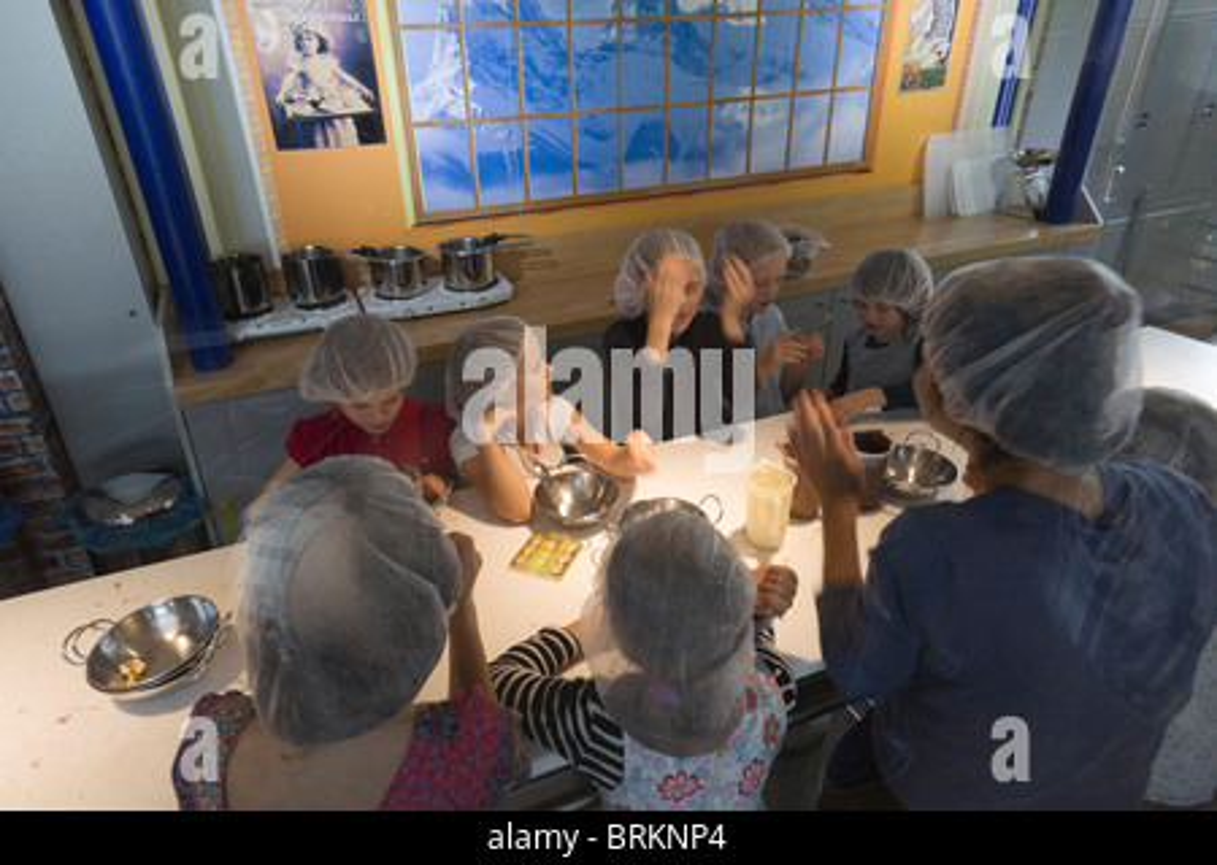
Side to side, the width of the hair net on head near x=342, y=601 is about 21.0 centimeters.
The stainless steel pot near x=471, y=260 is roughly 14.0 centimeters across.
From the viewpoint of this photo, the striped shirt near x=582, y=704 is 102.0 centimeters away.
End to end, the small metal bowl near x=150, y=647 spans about 21.7 centimeters.
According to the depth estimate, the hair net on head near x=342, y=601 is 86.6 centimeters from the camera.
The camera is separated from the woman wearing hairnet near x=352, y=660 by 88.1 centimeters.
